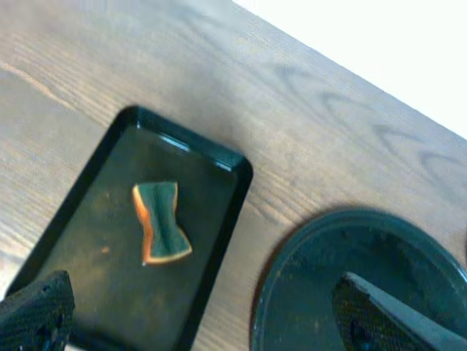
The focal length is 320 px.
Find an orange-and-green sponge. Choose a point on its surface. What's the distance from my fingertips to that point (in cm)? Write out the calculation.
Where the fingertips would meet: at (200, 288), depth ~ 9.5 cm
Orange-and-green sponge: at (160, 223), depth ~ 36.3 cm
Forward = object depth - fingertip depth = 36.3 - 9.5 = 26.8 cm
Right of the fingertips ~ -4.9 cm
Down from the fingertips ~ 2.1 cm
Distance = sqrt(forward**2 + right**2 + down**2) = sqrt(26.8**2 + (-4.9)**2 + 2.1**2) = 27.3 cm
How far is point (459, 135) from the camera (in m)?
0.585
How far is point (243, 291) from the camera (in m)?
0.390
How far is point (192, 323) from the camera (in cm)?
34.9
